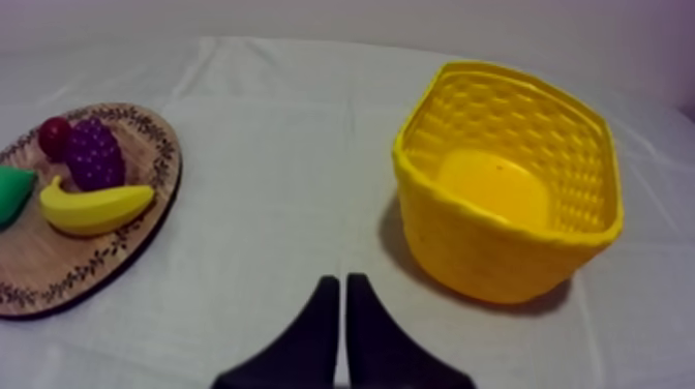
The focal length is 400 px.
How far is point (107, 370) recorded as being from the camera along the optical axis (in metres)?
0.234

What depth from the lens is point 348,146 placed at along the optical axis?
0.430 m

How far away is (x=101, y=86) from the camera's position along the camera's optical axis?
49.0 centimetres

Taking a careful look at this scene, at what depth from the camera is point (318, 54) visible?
57.8 cm

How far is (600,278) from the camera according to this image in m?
0.333

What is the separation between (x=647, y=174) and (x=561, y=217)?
0.239 meters

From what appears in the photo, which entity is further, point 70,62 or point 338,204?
point 70,62

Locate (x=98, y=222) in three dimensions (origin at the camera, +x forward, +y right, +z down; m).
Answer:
(0.298, -0.227, 0.023)

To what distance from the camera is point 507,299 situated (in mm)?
299

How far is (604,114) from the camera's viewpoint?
557 millimetres

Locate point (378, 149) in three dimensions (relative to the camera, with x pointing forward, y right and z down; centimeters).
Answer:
(43.1, 2.0, -5.1)

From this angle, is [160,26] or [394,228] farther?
[160,26]

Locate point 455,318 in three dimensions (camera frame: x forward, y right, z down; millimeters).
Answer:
(299, 76, 95)

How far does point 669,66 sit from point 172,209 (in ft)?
2.834

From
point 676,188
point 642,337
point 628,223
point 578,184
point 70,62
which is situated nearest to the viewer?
point 642,337

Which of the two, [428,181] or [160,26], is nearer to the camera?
[428,181]

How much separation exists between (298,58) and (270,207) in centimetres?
29.3

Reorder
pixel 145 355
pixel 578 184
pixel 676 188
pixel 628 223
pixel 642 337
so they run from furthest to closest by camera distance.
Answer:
pixel 676 188
pixel 628 223
pixel 578 184
pixel 642 337
pixel 145 355

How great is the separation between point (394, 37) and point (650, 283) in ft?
1.651

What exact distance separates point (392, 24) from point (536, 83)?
29.7cm

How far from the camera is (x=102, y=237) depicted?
0.307m

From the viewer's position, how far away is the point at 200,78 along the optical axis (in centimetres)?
51.0

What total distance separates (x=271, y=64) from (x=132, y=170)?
0.262 m
